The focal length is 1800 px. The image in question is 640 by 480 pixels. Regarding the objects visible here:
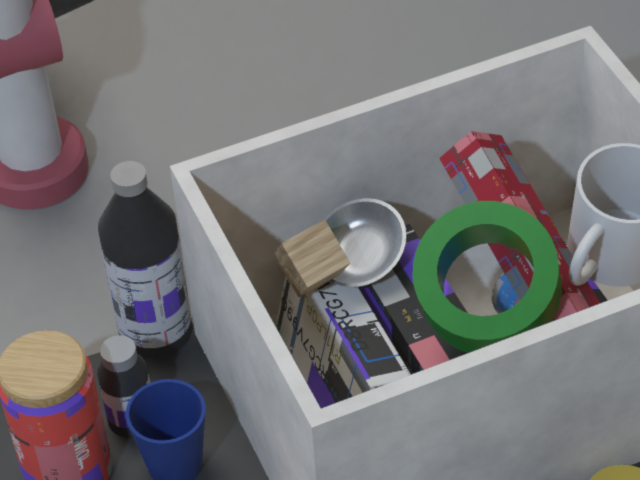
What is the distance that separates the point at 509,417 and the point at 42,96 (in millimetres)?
587

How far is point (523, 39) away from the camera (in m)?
1.923

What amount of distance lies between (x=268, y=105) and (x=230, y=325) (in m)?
0.443

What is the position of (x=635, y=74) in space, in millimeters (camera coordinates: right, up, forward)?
(330, 173, 1878)

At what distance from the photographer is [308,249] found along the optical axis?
1508 mm

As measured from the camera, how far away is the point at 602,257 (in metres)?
1.460

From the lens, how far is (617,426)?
148.9 centimetres

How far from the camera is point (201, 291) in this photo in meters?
1.558

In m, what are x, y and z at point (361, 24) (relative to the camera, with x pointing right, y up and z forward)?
(0.045, 0.234, 1.952)

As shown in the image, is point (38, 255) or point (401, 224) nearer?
point (401, 224)

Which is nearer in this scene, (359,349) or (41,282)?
(359,349)

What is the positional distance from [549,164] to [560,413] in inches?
12.83

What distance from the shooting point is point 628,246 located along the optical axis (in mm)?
1441

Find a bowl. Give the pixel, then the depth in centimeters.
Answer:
[367,239], 157.4 centimeters

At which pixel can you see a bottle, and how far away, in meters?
[144, 265], 1.554 meters

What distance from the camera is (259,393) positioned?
146.1cm

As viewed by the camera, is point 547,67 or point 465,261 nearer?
point 547,67

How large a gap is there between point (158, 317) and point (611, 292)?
0.421 m

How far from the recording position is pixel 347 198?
1.603 metres
